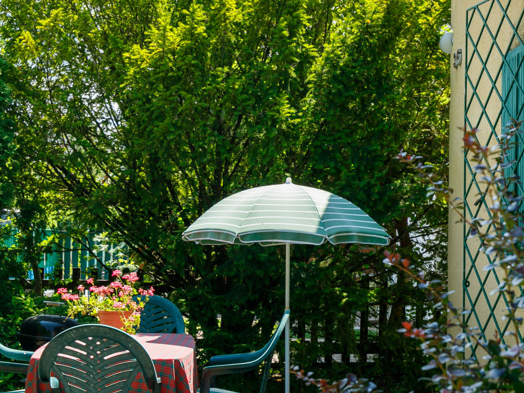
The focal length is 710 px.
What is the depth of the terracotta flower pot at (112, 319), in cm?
655.1
